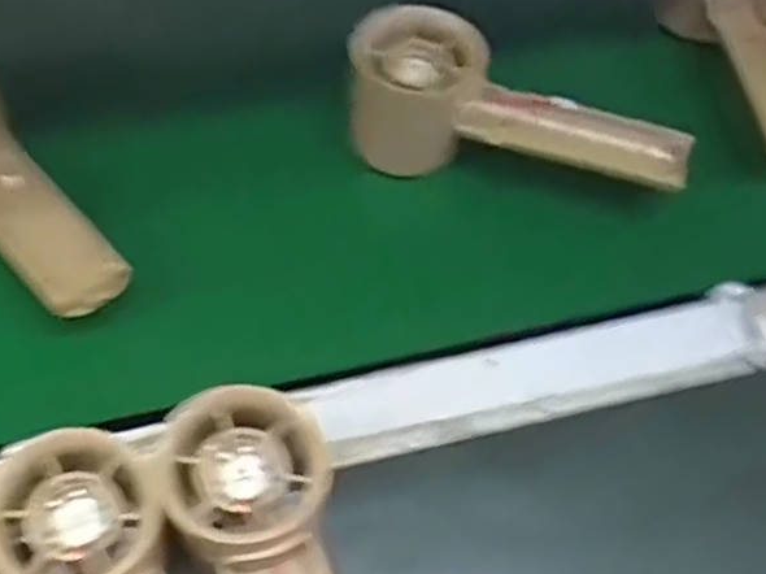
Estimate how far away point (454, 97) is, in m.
0.384
